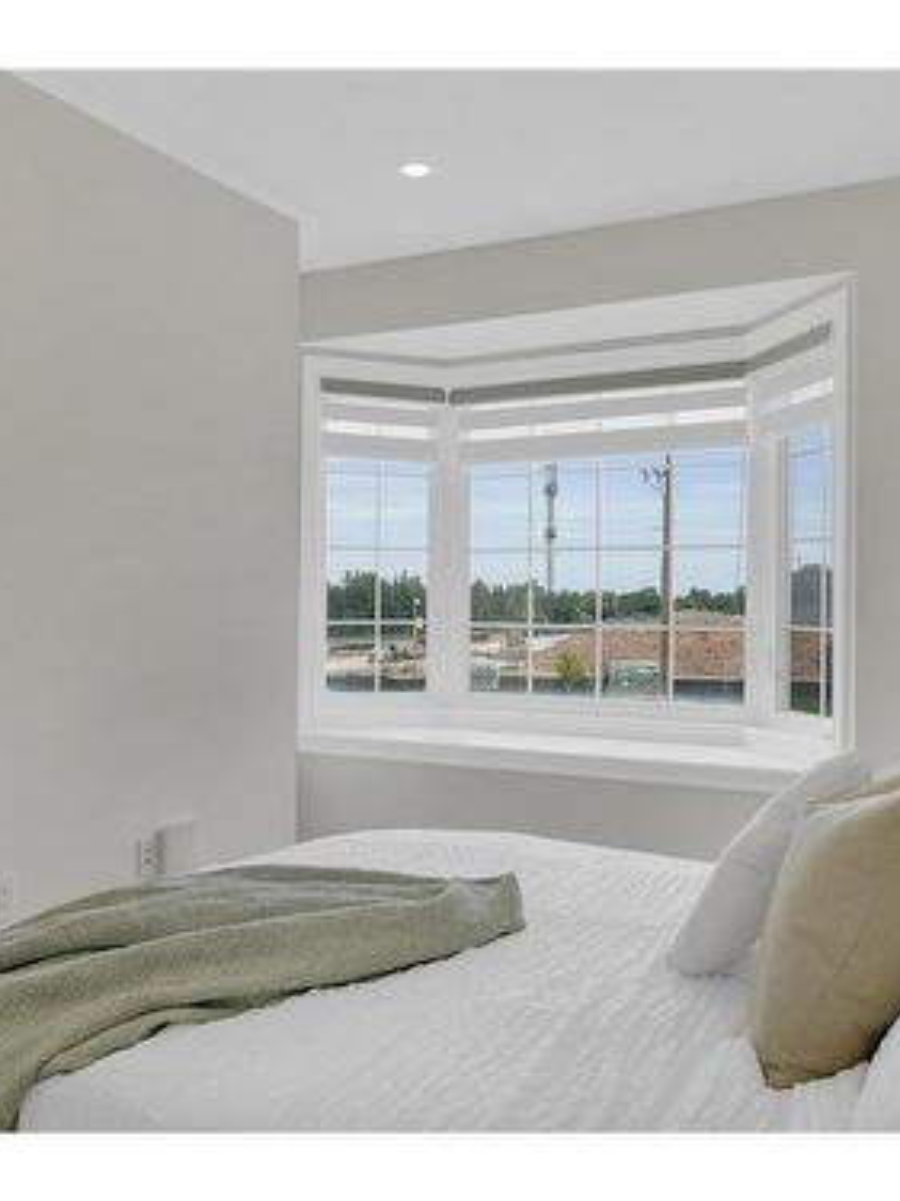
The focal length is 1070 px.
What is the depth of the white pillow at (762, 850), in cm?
158.8
